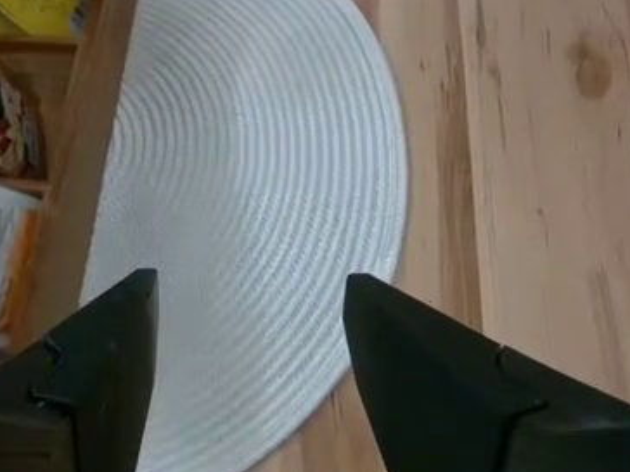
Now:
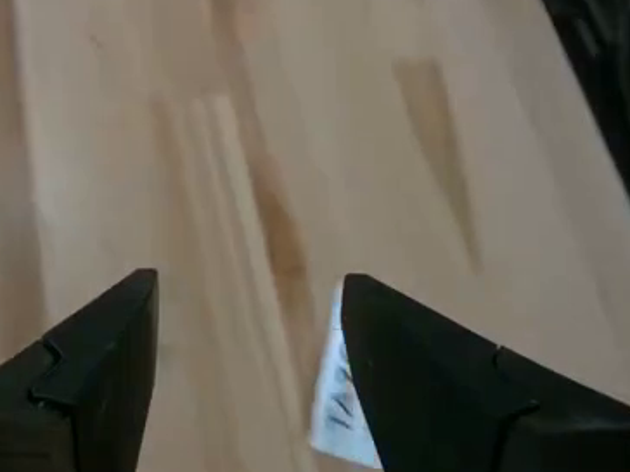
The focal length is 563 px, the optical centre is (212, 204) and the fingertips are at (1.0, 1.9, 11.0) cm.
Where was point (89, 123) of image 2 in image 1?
[532, 293]
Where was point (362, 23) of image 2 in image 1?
out of view
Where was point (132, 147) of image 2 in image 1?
[572, 320]
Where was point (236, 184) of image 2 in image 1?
out of view
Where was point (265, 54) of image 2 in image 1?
out of view
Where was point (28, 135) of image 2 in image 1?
[481, 303]
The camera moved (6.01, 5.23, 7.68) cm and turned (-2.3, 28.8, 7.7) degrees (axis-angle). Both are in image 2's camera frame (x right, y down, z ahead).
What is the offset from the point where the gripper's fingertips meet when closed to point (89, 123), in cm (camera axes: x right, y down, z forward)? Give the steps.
Match in image 1: (532, 293)
Lens distortion: small
With the camera's turn undone = (532, 293) rotated by (2.3, -28.8, -7.7) degrees = (226, 239)
Parallax in x = 226 - 89 = 137 px
Pixels from centre = 226 - 212 = 14 px
Depth = (focal length * move right - pixels from centre * move ahead) / parallax = (563 * 6.01 - 14 * 7.68) / 137 = (3383.63 - 107.52) / 137 = 3276.11 / 137 = 23.9 cm
Right of the camera = (x - centre x) * depth / focal length = (89 - 212) * 23.9 / 563 = -5.2 cm
Down from the camera = (y - centre y) * depth / focal length = (123 - 204) * 23.9 / 563 = -3.4 cm
Offset = (right, down, depth) - fingertips = (-5.2, -3.4, 23.9) - (1.0, 1.9, 11.0) = (-6.2, -5.3, 12.9) cm
Between the fingers? no
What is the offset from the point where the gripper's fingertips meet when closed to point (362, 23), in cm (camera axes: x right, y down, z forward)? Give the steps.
Match in image 1: out of view, so can't triangulate
Depth by eye: about 30.3 cm
Right of the camera: about 8.1 cm
Down from the camera: about -9.9 cm
Offset = (right, down, depth) - fingertips = (8.1, -9.9, 30.3) - (1.0, 1.9, 11.0) = (7.1, -11.8, 19.3) cm
Between the fingers? no
